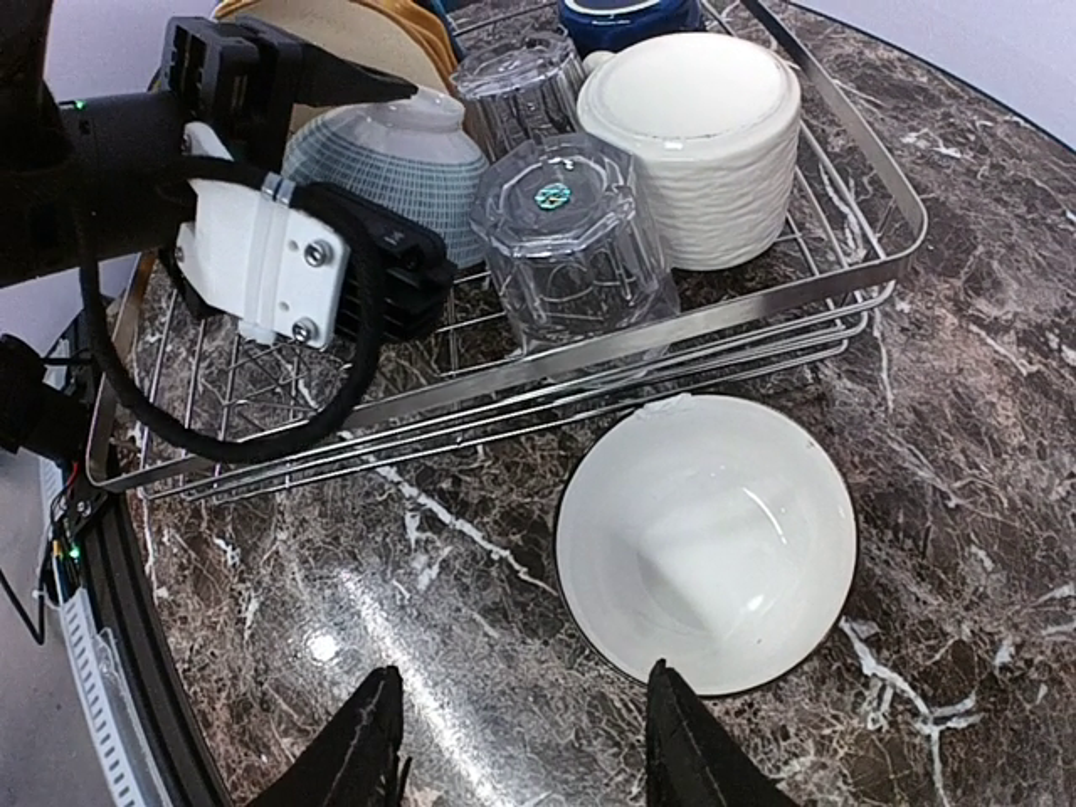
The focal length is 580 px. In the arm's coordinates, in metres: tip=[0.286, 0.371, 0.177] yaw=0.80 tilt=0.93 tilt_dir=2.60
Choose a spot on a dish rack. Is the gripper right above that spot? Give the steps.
Dish rack: pixel (431, 404)
Where the gripper would land: (612, 680)
Gap right in the picture ≈ -0.052 m
Gap up in the picture ≈ 0.093 m
Picture right, in the arm's axes = (cos(yaw), sin(yaw)) = (cos(0.80), sin(0.80)) = (0.697, 0.717)
Picture up, in the arm's axes = (-sin(yaw), cos(yaw)) = (-0.717, 0.697)
Move = gap right * picture right + gap up * picture up = -0.052 * (0.697, 0.717) + 0.093 * (-0.717, 0.697) = (-0.103, 0.028) m
Target = tip + move = (0.286, 0.371) + (-0.103, 0.028) = (0.183, 0.399) m
Distance to move = sqrt((-0.103)^2 + 0.028^2) = 0.107 m
Lined up (within 0.02 m)? 0.107 >= 0.02, so no
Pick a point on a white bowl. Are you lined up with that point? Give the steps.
White bowl: pixel (708, 520)
Where the gripper would land: (612, 680)
Gap right in the picture ≈ 0.038 m
Gap up in the picture ≈ 0.063 m
Picture right, in the arm's axes = (cos(yaw), sin(yaw)) = (cos(0.80), sin(0.80)) = (0.697, 0.717)
Picture up, in the arm's axes = (-sin(yaw), cos(yaw)) = (-0.717, 0.697)
Move = gap right * picture right + gap up * picture up = 0.038 * (0.697, 0.717) + 0.063 * (-0.717, 0.697) = (-0.019, 0.071) m
Target = tip + move = (0.286, 0.371) + (-0.019, 0.071) = (0.267, 0.442) m
Distance to move = sqrt((-0.019)^2 + 0.071^2) = 0.073 m
Lined up (within 0.02 m)? 0.073 >= 0.02, so no
